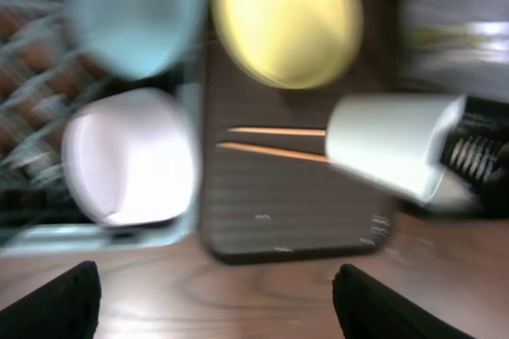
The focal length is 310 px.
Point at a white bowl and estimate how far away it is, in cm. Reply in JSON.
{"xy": [131, 150], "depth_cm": 21.3}
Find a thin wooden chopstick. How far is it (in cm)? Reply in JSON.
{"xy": [270, 151], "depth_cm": 38.8}
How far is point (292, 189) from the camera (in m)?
0.400
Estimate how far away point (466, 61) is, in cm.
47.1
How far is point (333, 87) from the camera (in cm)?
41.6
